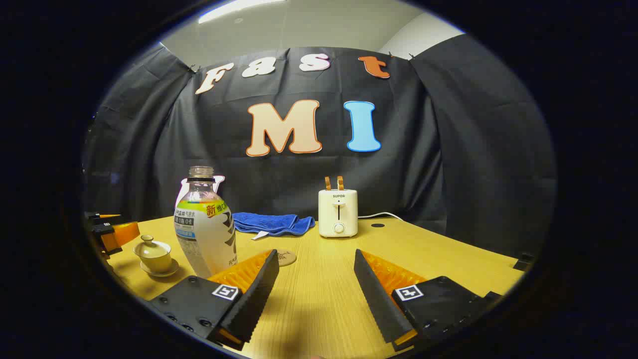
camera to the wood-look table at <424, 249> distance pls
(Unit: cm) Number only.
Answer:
32.0
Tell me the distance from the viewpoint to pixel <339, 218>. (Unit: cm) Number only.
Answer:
48.7
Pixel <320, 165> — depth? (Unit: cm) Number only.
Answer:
75.1
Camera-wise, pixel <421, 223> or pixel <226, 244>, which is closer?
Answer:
pixel <226, 244>
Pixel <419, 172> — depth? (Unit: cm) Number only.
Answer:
69.1
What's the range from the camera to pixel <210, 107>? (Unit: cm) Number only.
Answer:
72.0
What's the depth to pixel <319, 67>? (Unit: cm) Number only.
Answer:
74.4
